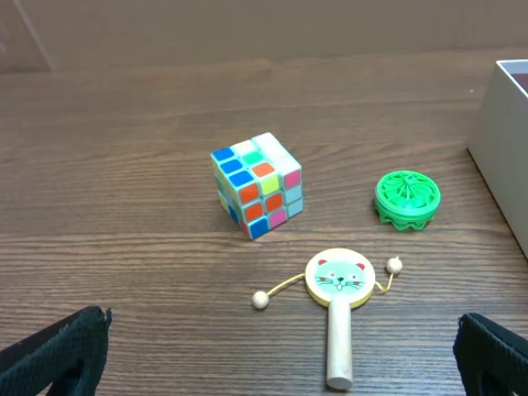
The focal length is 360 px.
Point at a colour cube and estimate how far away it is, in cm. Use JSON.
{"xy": [256, 168], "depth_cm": 27.8}
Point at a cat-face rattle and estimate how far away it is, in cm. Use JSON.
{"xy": [340, 274], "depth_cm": 26.0}
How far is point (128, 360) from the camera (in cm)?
23.3
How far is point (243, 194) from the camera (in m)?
0.268
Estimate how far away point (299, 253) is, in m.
0.288
